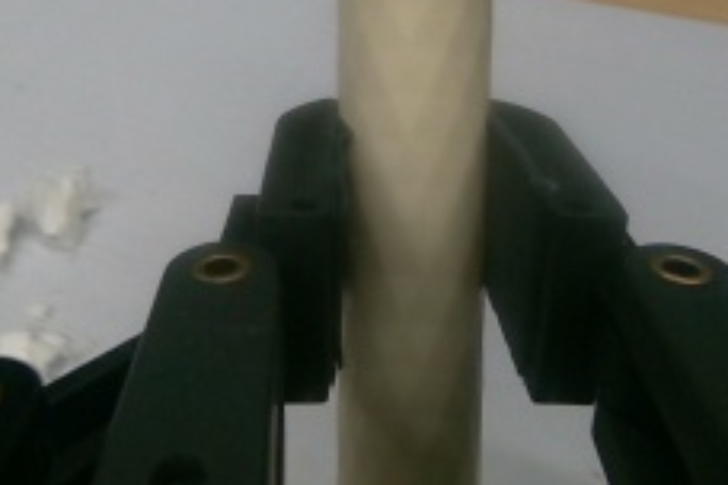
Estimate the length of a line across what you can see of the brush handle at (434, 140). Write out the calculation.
Physical size ≈ 1.8 cm
Opposite edges: (352, 140), (483, 140)
Size in the image = 483 − 352 = 131 px
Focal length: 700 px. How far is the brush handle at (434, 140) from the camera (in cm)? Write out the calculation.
Distance from the camera = focal length × physical size / size in the image = 700 × 1.8 / 131 = 9.6 cm
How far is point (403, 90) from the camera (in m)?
0.090
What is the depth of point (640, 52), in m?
0.331
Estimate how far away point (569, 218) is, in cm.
7.5
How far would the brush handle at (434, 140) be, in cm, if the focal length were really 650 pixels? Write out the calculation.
Distance from the camera = focal length × physical size / size in the image = 650 × 1.8 / 131 = 8.9 cm
